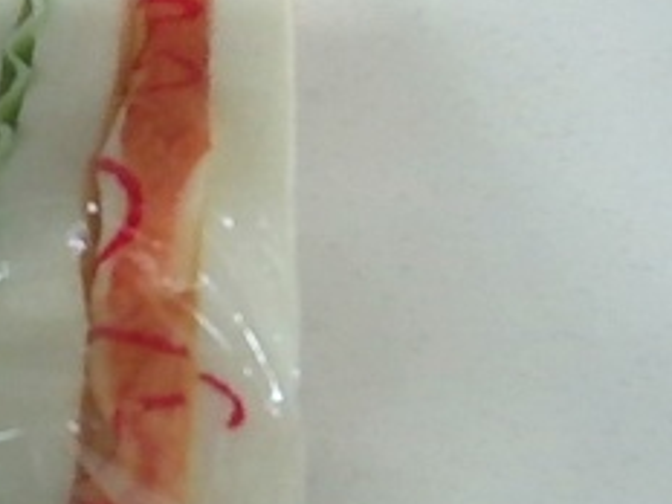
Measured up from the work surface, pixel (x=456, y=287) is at 0mm.
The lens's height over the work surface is 198mm.
